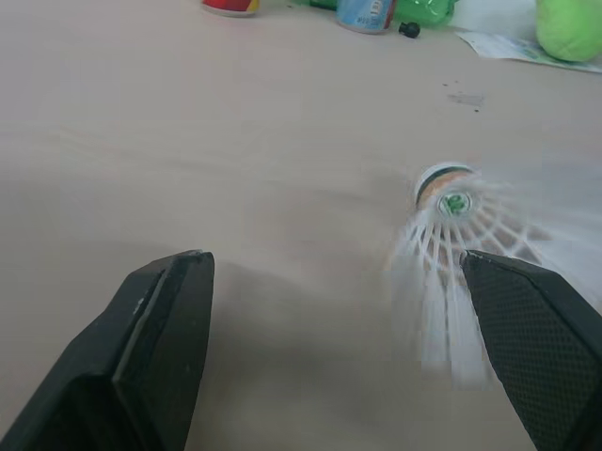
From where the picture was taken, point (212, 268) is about 9.6 centimetres away.
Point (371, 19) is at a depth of 37.7 centimetres.
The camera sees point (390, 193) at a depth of 16.6 centimetres.
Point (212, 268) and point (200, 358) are 2.4 centimetres apart.
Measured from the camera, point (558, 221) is 14.7 centimetres away.
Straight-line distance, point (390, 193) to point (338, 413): 10.3 centimetres.
